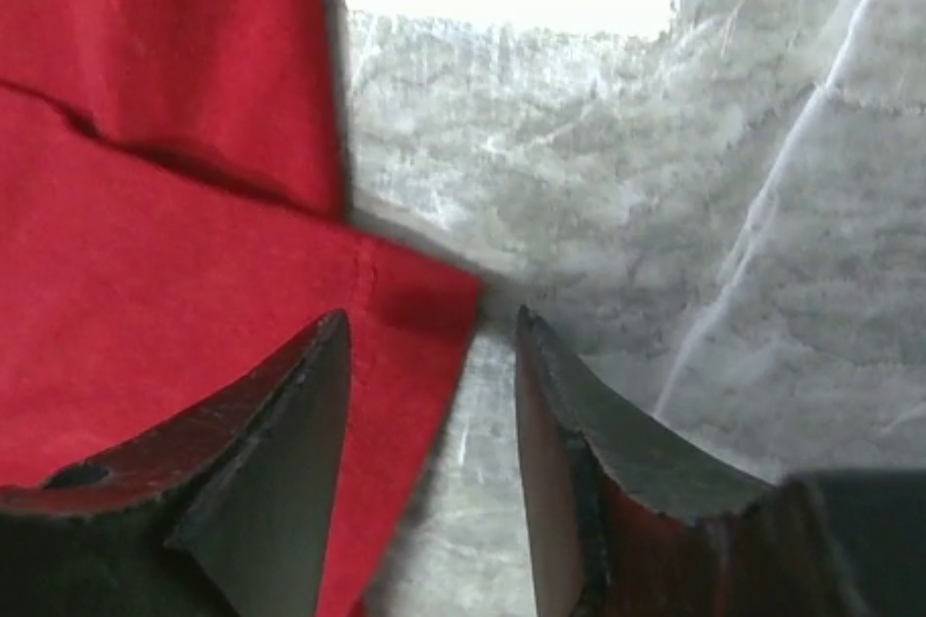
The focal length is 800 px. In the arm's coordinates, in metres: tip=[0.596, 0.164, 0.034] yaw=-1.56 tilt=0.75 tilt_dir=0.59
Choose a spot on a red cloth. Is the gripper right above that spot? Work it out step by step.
Red cloth: at (70, 181)
Where the gripper would land: (448, 320)
Offset right in the picture ≈ -0.094 m
Offset up in the picture ≈ 0.020 m
Picture right, in the arm's axes = (cos(yaw), sin(yaw)) = (cos(-1.56), sin(-1.56)) = (0.011, -1.000)
Picture up, in the arm's axes = (-sin(yaw), cos(yaw)) = (1.000, 0.011)
Move = offset right × picture right + offset up × picture up = -0.094 × (0.011, -1.000) + 0.020 × (1.000, 0.011) = (0.019, 0.094) m
New position = tip + move = (0.596, 0.164) + (0.019, 0.094) = (0.615, 0.258) m
Length of the move = √(0.019² + 0.094²) = 0.096 m
Lined up (within 0.02 m)? 0.096 ≥ 0.02, so no
